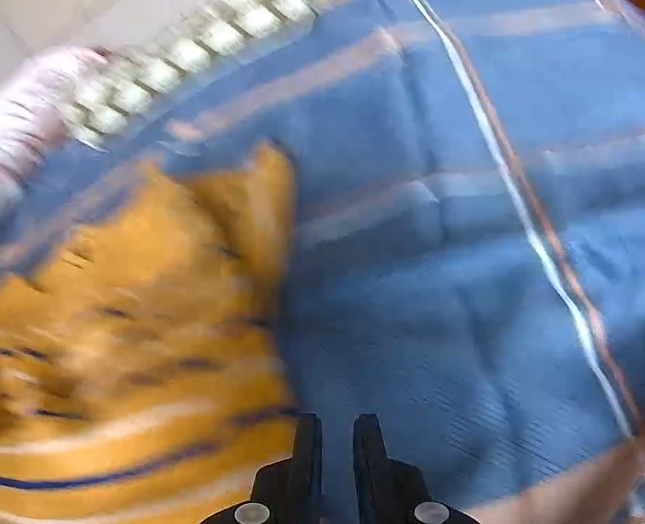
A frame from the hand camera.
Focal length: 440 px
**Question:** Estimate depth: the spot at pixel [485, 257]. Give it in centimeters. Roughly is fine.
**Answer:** 18 centimetres

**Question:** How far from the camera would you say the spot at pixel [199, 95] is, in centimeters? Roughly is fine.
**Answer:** 50 centimetres

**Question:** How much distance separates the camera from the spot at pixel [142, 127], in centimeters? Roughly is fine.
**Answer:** 56 centimetres

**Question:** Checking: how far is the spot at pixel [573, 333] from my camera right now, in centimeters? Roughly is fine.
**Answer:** 14 centimetres

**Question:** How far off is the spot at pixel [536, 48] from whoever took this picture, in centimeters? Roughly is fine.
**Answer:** 28 centimetres

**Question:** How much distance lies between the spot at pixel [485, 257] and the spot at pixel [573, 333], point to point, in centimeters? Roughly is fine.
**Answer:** 5 centimetres

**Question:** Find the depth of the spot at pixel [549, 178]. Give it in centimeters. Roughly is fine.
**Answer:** 19 centimetres

